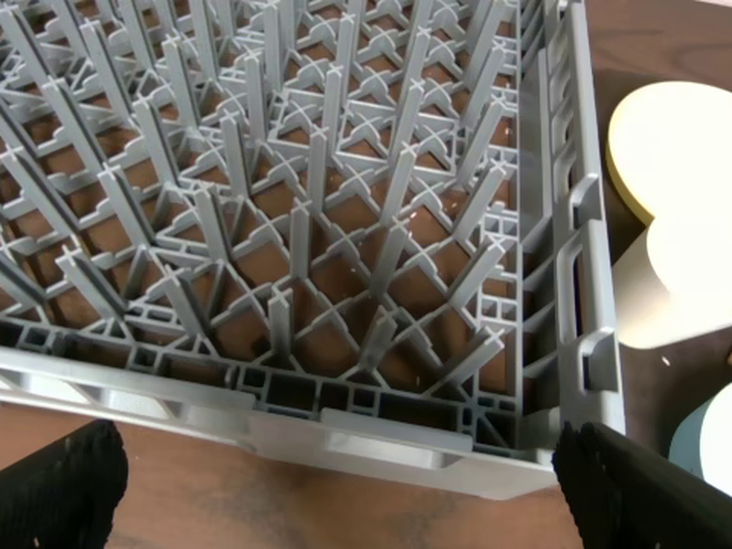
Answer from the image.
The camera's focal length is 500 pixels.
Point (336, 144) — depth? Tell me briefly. 37.5 centimetres from the camera.
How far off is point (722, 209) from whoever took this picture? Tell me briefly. About 41.4 centimetres.
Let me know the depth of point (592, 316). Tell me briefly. Close to 25.2 centimetres.
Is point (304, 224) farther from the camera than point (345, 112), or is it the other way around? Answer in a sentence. The farther one is point (345, 112).
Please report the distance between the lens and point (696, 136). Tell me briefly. About 44.7 centimetres from the camera.
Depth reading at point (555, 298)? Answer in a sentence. The depth is 29.0 centimetres.
